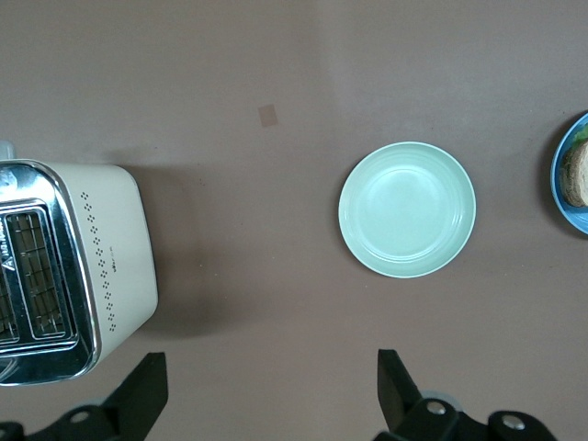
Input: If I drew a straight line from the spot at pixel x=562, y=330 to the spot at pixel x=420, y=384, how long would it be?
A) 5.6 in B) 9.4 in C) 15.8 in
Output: B)
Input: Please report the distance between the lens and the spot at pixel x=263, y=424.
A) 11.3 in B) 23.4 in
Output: B)
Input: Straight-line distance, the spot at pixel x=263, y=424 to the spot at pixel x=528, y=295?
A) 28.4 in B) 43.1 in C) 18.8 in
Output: C)
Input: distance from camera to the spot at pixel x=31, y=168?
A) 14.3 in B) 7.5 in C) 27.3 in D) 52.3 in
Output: A)
